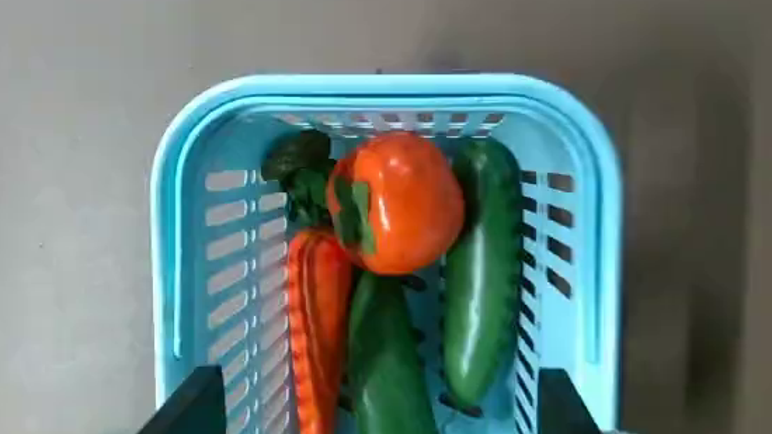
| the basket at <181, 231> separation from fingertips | 5.1 in |
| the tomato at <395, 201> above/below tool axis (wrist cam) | 1.1 in up |
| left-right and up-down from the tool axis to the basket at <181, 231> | 3.7 in left / 1.0 in up |
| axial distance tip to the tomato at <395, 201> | 5.7 in |
